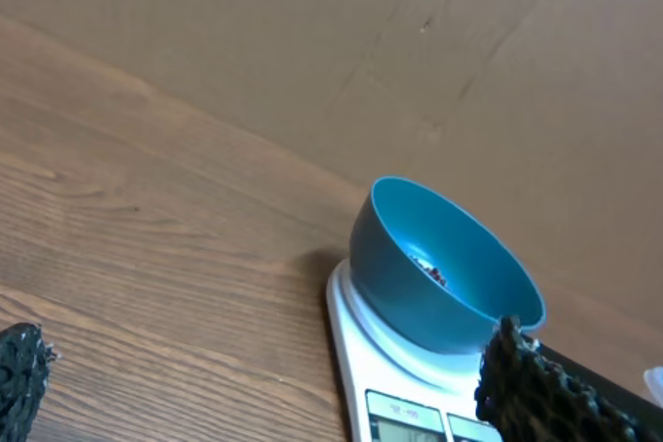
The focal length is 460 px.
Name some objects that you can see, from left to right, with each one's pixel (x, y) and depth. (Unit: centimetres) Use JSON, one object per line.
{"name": "white kitchen scale", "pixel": [396, 390], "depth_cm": 32.9}
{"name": "blue bowl", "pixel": [423, 263], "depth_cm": 45.5}

